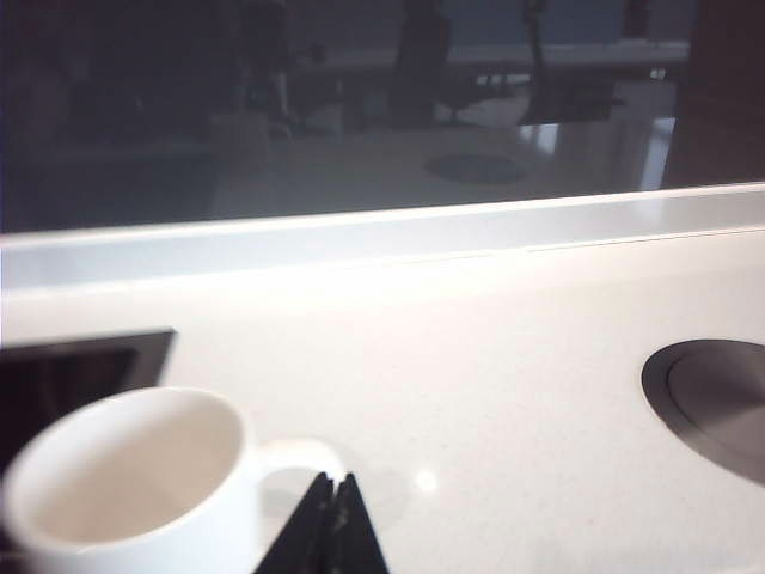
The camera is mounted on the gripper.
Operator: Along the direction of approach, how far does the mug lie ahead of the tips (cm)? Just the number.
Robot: 9.3
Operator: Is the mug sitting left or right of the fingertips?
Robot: left
